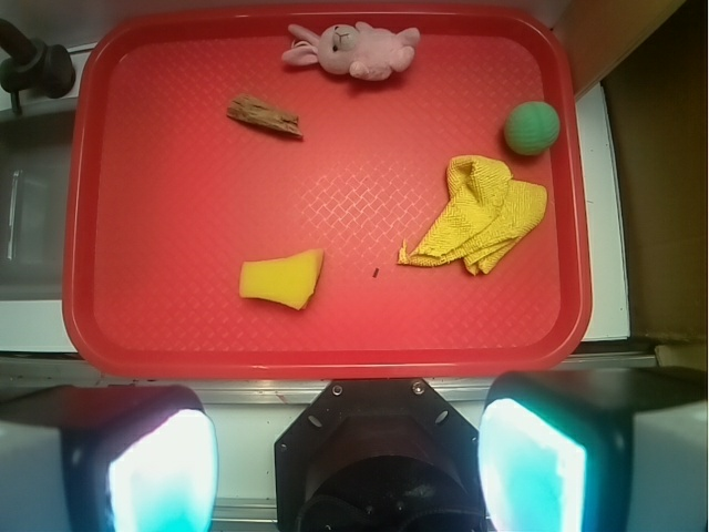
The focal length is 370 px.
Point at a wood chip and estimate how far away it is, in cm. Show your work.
Position in the image: (264, 113)
Edges: (229, 103), (299, 129)
Size in the image = √((299 - 229)² + (129 - 103)²) = 75 px
Actual size ≈ 6.4 cm
Distance from the camera = focal length · actual size / size in the image = 370 · 6.4 / 75 = 31.6 cm
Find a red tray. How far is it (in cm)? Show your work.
Position in the image: (167, 222)
Edges: (70, 194), (582, 189)
Size in the image = √((582 - 70)² + (194 - 189)²) = 512 px
Actual size ≈ 42.5 cm
Distance from the camera = focal length · actual size / size in the image = 370 · 42.5 / 512 = 30.7 cm
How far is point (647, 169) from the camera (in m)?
0.276
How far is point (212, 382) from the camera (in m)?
0.302
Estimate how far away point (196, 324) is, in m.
0.298
